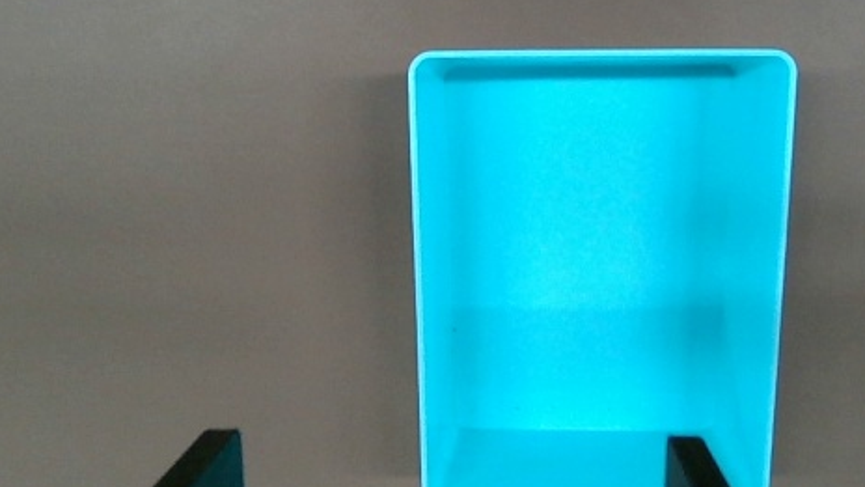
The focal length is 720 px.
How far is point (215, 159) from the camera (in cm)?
56.8
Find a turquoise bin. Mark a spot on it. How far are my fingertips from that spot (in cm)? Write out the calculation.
Where the fingertips would meet: pixel (460, 450), depth ≈ 16.4 cm
Turquoise bin: pixel (601, 193), depth ≈ 55.8 cm
Ahead = object depth − fingertip depth = 55.8 − 16.4 = 39.4 cm
Right of the fingertips ≈ 8.3 cm
Down from the fingertips ≈ -5.6 cm
Straight-line distance = √(ahead² + right² + down²) = √(39.4² + 8.3² + (-5.6)²) = 40.7 cm
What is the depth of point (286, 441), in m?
0.608
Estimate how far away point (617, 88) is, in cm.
54.5
